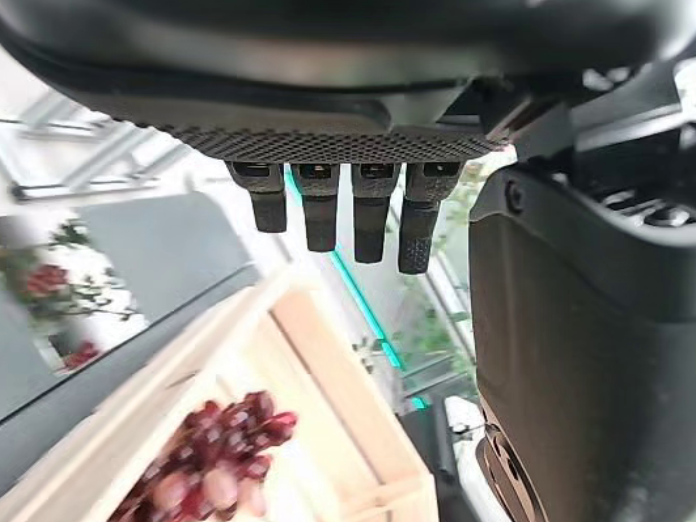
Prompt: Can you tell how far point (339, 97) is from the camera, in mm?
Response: 57 millimetres

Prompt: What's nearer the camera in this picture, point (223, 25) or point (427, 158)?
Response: point (223, 25)

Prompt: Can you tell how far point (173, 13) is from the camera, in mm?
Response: 50 millimetres

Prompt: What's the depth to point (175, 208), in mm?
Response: 482 millimetres

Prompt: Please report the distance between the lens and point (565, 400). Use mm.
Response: 70 millimetres

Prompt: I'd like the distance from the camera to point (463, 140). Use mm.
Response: 73 millimetres

